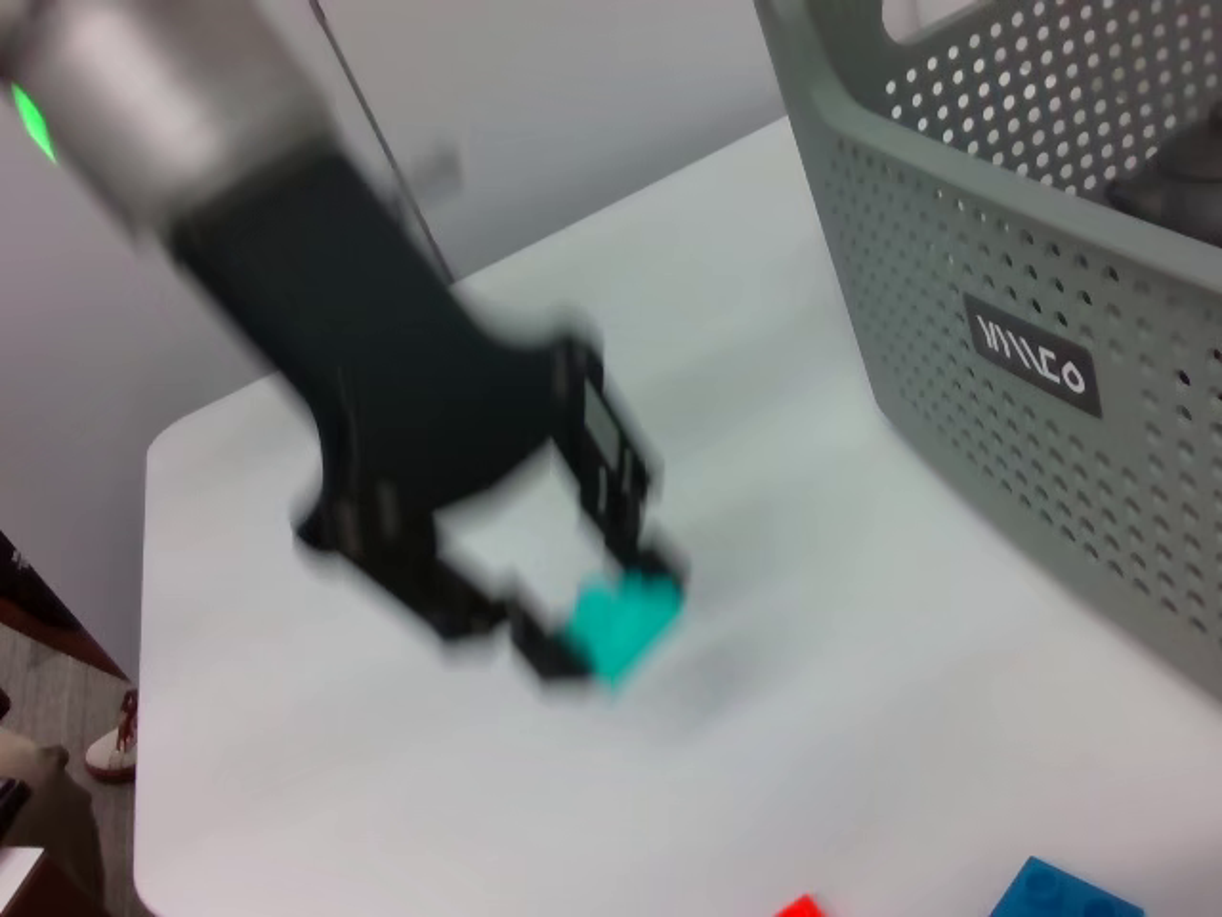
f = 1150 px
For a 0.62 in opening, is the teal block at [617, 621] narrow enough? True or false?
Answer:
False
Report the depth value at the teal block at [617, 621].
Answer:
Approximately 341 mm
